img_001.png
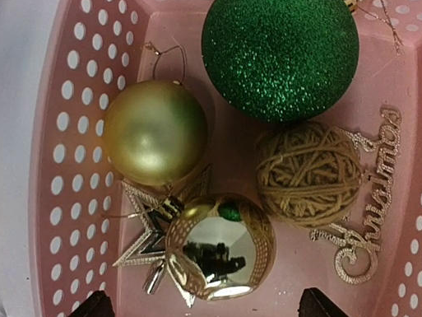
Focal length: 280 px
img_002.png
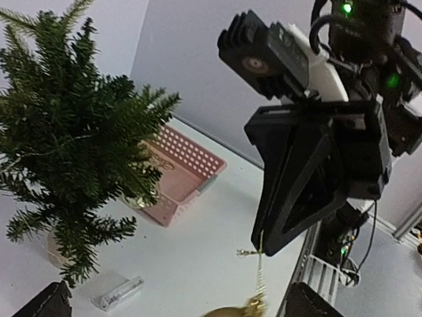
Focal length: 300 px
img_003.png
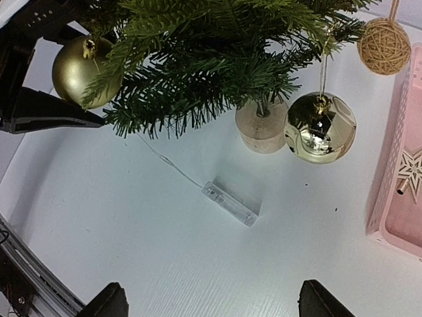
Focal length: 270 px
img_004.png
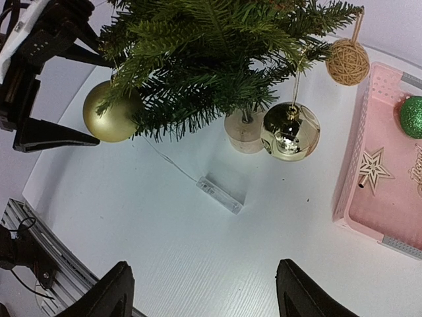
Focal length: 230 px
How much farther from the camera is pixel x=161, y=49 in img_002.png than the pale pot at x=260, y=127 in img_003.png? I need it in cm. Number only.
56.6
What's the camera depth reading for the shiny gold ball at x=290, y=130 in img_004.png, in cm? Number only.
18.8
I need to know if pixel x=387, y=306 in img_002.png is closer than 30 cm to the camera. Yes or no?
no
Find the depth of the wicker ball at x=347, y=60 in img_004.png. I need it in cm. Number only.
19.5
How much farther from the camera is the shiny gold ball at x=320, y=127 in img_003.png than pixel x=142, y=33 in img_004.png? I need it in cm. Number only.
7.3
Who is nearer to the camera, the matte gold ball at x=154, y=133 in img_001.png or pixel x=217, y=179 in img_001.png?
matte gold ball at x=154, y=133 in img_001.png
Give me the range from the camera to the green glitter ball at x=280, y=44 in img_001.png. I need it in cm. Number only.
10.1
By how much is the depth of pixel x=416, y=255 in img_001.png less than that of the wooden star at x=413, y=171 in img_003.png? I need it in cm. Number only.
17.4
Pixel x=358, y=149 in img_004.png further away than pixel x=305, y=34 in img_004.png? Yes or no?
yes
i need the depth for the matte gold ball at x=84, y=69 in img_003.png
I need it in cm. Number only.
16.5
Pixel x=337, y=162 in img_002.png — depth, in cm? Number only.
19.2
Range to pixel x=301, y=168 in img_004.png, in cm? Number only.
35.4
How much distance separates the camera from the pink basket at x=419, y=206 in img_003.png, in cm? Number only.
29.1
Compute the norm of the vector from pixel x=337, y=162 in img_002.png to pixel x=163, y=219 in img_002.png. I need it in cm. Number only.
46.2
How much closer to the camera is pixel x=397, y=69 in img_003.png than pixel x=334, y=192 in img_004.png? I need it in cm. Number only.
12.7
